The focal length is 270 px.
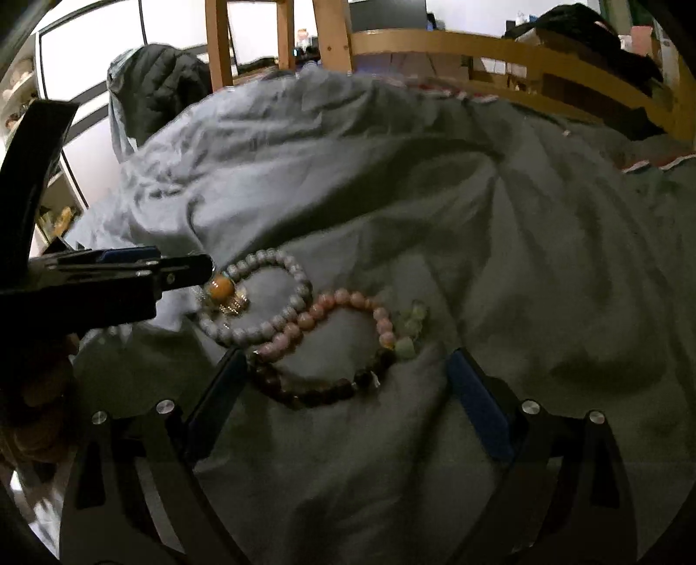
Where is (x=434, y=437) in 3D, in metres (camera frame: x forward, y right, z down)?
(0.081, 0.031, 0.056)

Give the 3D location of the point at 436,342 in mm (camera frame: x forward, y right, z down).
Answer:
(113, 39, 28)

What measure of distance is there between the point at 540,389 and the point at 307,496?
101 mm

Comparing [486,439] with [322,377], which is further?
[322,377]

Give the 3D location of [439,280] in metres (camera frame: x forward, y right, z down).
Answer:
(0.135, 0.048, 0.000)

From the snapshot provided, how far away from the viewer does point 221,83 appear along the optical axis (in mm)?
451

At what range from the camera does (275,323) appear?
13.2 centimetres

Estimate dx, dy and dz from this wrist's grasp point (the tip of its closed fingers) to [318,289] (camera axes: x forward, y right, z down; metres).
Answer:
(0.018, -0.017, -0.031)

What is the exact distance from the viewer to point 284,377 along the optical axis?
116 mm

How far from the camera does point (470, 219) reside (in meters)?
0.151

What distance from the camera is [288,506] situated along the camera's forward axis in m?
0.069

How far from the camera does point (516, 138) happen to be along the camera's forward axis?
0.730 feet

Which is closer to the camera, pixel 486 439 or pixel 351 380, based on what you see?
pixel 486 439

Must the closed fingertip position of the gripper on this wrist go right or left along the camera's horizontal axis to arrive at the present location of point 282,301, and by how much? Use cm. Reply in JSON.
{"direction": "left", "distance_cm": 3.8}

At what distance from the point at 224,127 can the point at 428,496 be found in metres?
0.318

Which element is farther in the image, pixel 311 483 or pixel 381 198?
pixel 381 198

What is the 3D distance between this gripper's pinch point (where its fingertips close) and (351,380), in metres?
0.021

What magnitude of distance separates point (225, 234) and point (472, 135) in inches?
10.52

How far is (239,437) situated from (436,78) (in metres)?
0.429

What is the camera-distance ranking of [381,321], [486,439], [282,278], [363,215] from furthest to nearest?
[363,215] > [282,278] > [381,321] > [486,439]

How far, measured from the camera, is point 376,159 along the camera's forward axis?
18.0 cm

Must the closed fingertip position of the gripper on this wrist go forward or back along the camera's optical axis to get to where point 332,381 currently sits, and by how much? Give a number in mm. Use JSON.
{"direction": "back", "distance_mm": 19}

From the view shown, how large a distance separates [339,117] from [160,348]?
0.241m

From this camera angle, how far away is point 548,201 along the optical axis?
0.147 metres

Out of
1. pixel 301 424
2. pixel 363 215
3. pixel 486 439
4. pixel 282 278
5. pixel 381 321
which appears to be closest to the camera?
pixel 486 439

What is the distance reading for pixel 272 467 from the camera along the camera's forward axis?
84mm

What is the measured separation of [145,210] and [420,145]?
11.06 inches
